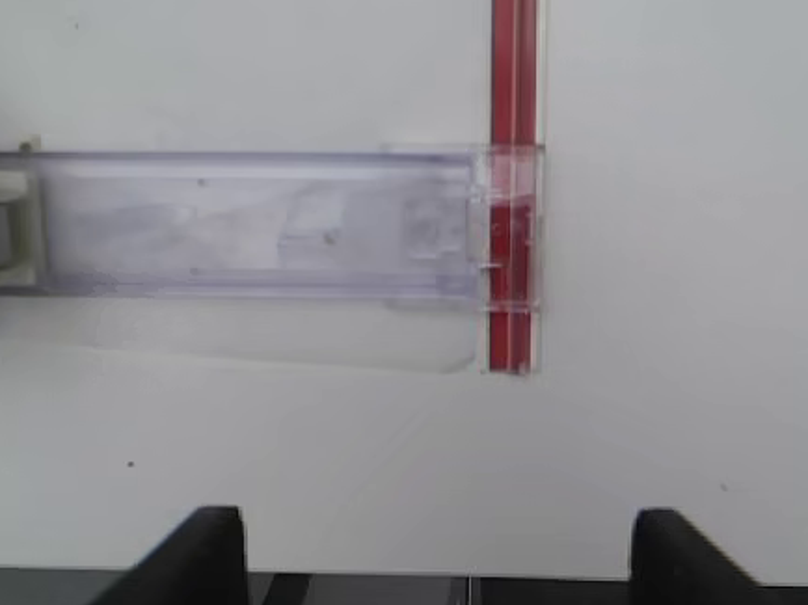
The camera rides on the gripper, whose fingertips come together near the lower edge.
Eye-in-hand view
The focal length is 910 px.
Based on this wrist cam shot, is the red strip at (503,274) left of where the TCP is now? no
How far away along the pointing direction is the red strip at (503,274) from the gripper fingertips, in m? 0.104 metres.
